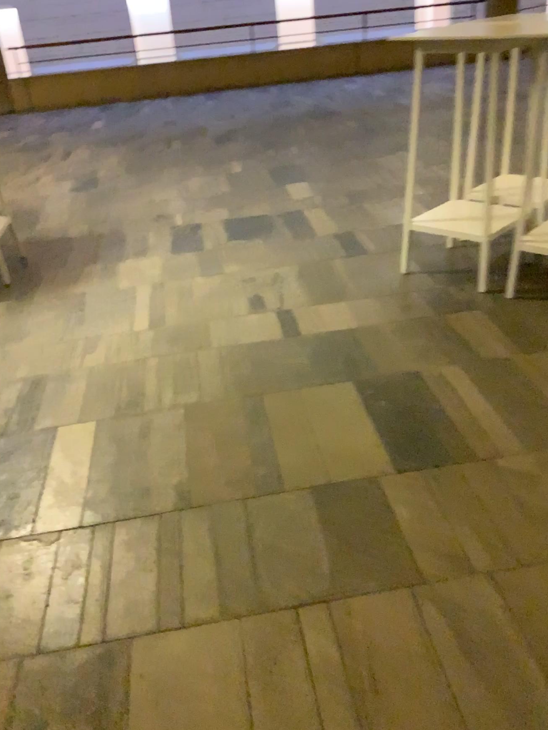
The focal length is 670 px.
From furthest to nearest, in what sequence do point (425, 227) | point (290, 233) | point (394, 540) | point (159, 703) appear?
point (290, 233) → point (425, 227) → point (394, 540) → point (159, 703)

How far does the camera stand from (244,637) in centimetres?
171

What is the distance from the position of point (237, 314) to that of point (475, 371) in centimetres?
123

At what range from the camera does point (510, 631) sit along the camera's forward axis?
165 centimetres

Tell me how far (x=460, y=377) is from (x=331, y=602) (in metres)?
1.21

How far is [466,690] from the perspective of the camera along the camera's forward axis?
153 centimetres

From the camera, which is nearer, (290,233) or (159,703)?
(159,703)

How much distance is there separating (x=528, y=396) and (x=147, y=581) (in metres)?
1.53

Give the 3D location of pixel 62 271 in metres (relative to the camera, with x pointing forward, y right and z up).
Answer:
(4.10, -1.30, 0.58)

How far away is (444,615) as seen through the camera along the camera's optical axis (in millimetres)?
1706

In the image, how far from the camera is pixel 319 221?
4468mm

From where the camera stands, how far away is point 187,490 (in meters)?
2.22

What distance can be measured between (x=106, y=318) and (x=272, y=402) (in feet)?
4.14

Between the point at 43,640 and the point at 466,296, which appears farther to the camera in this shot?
the point at 466,296

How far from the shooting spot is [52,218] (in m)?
4.96

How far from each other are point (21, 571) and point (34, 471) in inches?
19.0

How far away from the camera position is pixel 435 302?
10.7ft

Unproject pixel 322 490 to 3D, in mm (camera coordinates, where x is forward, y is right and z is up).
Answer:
(2163, 156, -403)

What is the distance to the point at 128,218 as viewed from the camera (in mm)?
4853

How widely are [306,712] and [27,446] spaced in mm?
1490

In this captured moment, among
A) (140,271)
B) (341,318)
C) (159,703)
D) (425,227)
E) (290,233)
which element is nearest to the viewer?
(159,703)

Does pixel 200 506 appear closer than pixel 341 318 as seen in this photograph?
Yes

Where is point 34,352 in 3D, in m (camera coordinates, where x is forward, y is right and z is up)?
(3.18, -1.14, 0.06)
